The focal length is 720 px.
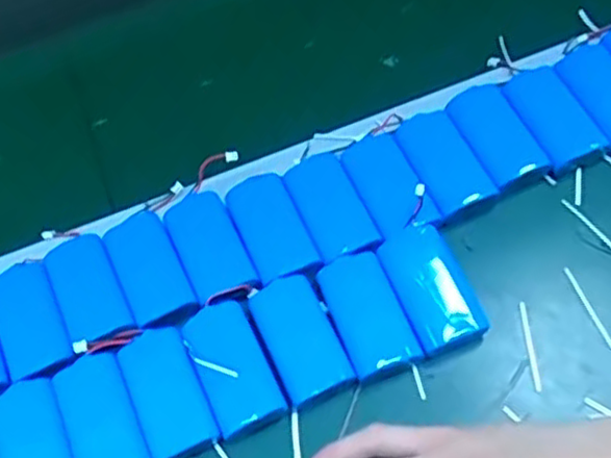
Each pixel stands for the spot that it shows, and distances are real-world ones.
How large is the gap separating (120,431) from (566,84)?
33.3 centimetres

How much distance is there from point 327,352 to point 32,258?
0.625 ft

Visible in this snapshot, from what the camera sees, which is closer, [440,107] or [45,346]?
[45,346]

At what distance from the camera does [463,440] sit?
341mm

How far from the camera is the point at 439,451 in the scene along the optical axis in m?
0.34

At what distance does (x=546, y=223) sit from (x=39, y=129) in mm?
345

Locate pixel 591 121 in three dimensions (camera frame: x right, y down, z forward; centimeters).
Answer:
(17.2, -6.5, 44.3)

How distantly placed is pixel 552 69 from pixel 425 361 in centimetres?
20.9

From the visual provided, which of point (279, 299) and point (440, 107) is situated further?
point (440, 107)

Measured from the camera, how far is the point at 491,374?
0.39 metres

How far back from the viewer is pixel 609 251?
414 millimetres

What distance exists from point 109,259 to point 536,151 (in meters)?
0.26

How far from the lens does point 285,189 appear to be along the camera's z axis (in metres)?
0.44

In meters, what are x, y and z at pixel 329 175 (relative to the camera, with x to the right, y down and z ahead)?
(0.014, -0.032, 0.438)

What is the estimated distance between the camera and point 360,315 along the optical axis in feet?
1.30

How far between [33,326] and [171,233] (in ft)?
0.31

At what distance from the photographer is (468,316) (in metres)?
0.38

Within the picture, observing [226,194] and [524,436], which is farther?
[226,194]

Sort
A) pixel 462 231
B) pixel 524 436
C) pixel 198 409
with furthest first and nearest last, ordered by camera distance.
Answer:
pixel 462 231, pixel 198 409, pixel 524 436

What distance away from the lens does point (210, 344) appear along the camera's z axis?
0.39m

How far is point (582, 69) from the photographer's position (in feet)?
1.50

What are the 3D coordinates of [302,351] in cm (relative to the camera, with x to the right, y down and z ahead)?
(-0.2, 6.6, 39.0)

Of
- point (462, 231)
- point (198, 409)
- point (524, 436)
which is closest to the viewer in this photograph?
point (524, 436)
